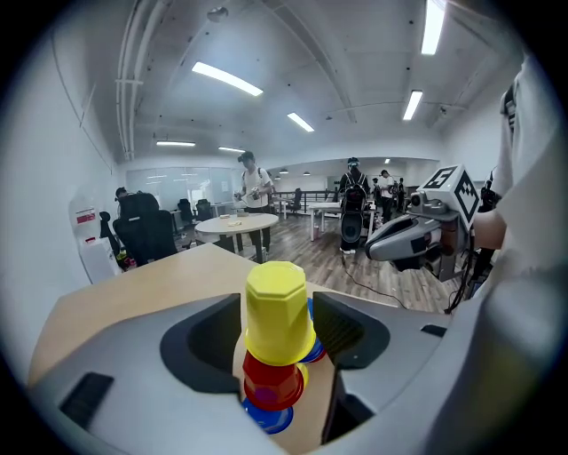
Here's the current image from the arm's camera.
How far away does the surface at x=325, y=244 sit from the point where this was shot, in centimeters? 263.2 cm
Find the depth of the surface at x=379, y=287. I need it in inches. 50.4 in
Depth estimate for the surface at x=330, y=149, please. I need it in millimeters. 4405 mm
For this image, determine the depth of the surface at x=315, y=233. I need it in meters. 2.937 m
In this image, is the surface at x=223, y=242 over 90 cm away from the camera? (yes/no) yes
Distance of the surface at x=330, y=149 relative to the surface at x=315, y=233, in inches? 138.6 in
